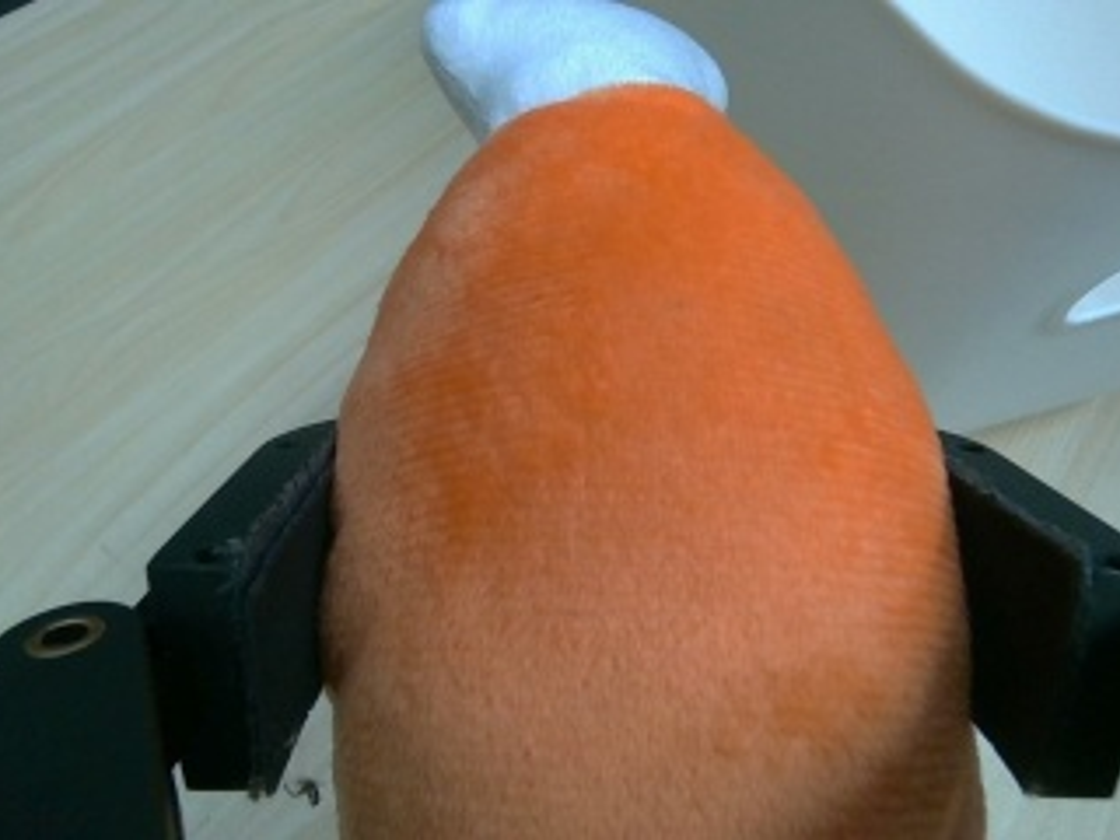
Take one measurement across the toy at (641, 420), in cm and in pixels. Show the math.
Actual size ≈ 6.3 cm
Endpoints: (341, 420), (929, 420)
Size in pixels = 929 − 341 = 588 px
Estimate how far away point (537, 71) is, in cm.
9.8
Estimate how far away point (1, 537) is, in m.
0.23
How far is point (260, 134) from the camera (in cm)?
31.2
